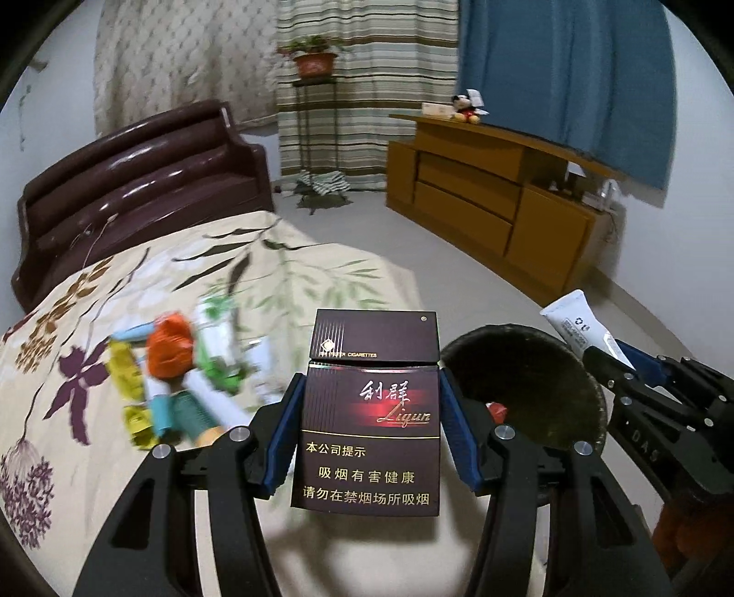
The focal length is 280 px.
Which lies at a shorter distance from the camera: the spot at [269, 156] or the spot at [538, 306]?
The spot at [538, 306] is in front.
Q: distance between the spot at [538, 306] and the spot at [419, 252]?
approx 2.2 feet
Estimate depth: the spot at [424, 161].
The spot at [424, 161] sits about 4.7 feet away.
Can you tell how far the spot at [212, 378] is from the camera?
0.5 feet from the camera.
Compute the depth of the spot at [353, 238] in camera coordinates.
5.2 feet from the camera.
How far does the spot at [536, 250] lie from the point of view of this shot?
The depth is 3.4 feet.
What is the distance between the camera and the spot at [419, 252]?
Looks like 4.8 feet.
